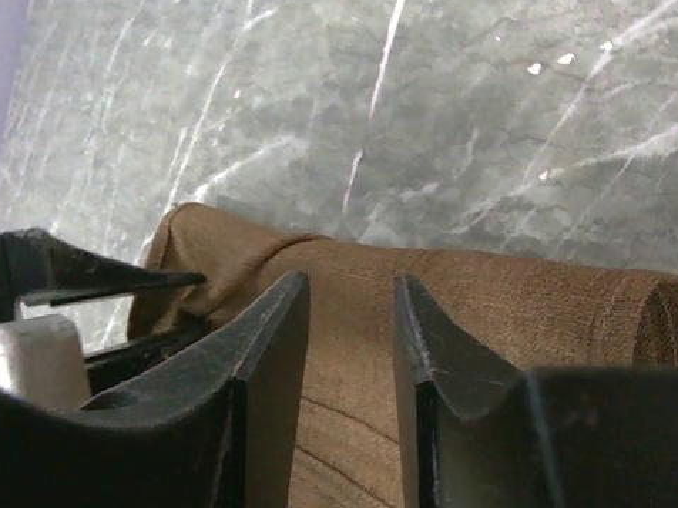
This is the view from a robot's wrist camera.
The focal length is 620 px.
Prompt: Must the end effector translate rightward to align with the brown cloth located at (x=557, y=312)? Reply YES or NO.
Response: YES

